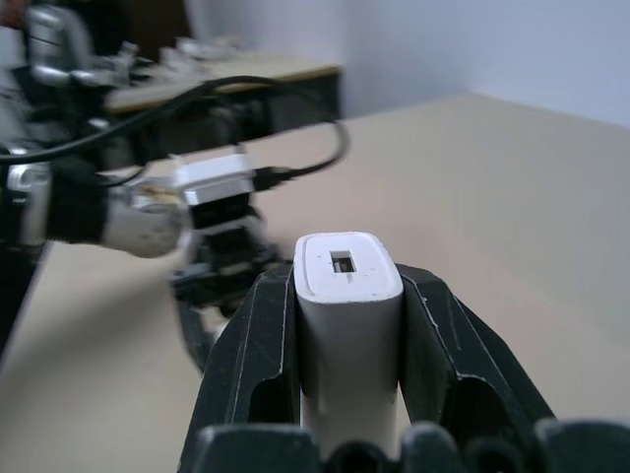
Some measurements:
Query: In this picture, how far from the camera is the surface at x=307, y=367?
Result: Roughly 3 inches from the viewpoint.
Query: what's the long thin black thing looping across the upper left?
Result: a cable
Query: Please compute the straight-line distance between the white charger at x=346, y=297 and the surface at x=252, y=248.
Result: Best guess: 8 inches.
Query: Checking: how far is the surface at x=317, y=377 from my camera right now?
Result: 3 inches, roughly.
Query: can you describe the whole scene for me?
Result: a dark gripper is holding a white, rounded block-shaped object with a small rectangular slot in its top, above a plain light tabletop. behind it, blurry, is another robot arm with a white-topped part and a black cable looping over it. there's a pale wall in the background and another table with some clutter on it.
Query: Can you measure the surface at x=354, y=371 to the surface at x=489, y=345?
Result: Looks like 1 inch.
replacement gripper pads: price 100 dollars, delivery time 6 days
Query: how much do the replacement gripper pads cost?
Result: they cost 100 dollars.
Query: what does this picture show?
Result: a close view of a dark gripper pinching a white object with a slot in its end, with a second robot arm blurred behind it over a light table.
